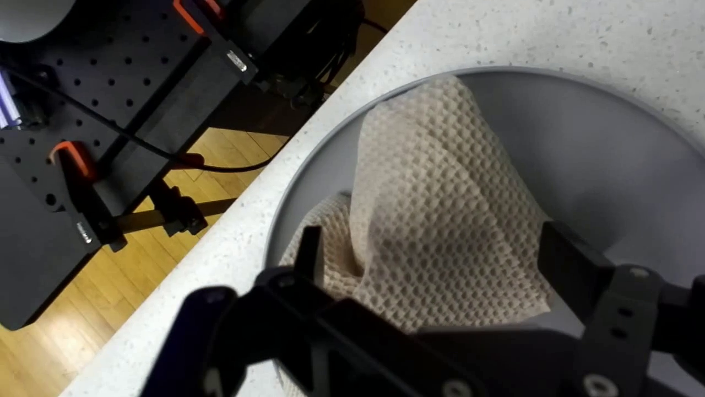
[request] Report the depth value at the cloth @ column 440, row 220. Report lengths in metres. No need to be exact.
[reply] 0.18 metres
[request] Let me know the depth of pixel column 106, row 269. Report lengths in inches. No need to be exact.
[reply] 51 inches
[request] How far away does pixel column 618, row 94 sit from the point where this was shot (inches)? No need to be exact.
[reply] 8 inches
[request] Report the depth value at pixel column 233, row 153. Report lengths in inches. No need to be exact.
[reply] 46 inches
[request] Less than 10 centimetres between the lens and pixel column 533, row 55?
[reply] no
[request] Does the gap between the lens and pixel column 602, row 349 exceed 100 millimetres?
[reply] no
